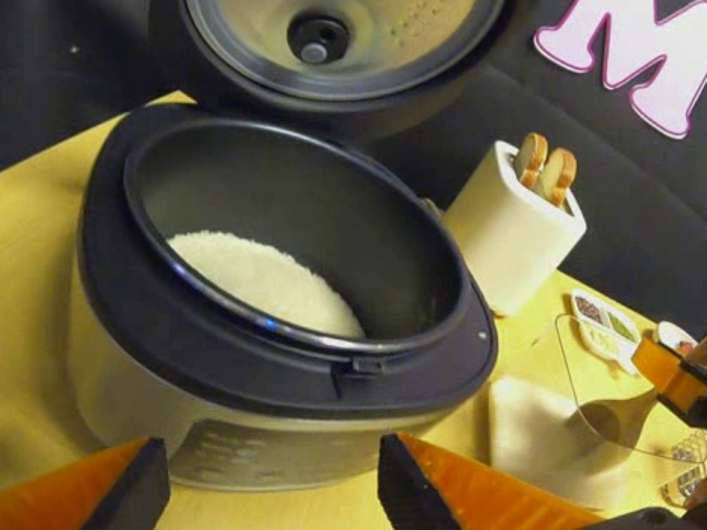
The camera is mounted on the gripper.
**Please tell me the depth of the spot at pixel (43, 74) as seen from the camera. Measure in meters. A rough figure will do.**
0.67 meters

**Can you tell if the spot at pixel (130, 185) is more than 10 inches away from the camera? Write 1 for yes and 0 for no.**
0

